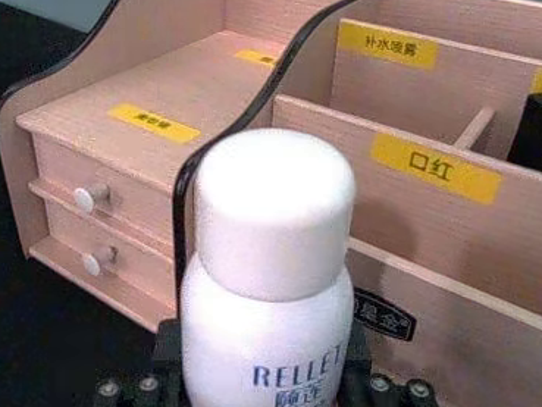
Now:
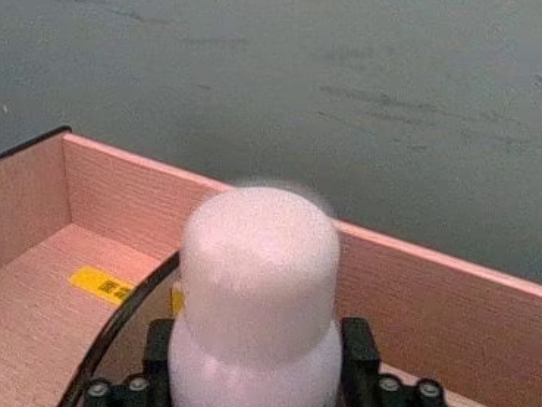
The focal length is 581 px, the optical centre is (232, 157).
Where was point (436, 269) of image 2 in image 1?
[541, 13]
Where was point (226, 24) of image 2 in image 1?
out of view
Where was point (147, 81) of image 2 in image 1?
out of view
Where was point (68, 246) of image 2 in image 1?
[228, 40]
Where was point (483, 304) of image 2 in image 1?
out of view
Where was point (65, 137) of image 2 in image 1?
out of view
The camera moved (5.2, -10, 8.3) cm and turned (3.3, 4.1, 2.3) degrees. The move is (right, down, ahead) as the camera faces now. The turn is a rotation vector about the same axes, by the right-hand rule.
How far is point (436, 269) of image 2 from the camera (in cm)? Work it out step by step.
In image 1: (541, 13)
Lens distortion: small
With the camera's turn undone = (541, 13) rotated by (-3.3, -4.1, -2.3) degrees = (481, 41)
Parallax in y = 41 - 269 = -228 px
Pixels from centre = 41 - 157 = -116 px
Depth = (focal length * move down - pixels from centre * move ahead) / parallax = (581 * (-10) - (-116) * 8.3) / (-228) = (-5810 - (-962.8)) / (-228) = -4847.2 / (-228) = 21.3 cm
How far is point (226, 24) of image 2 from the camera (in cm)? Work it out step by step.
In image 1: out of view, so can't triangulate
Depth by eye ~ 31.6 cm
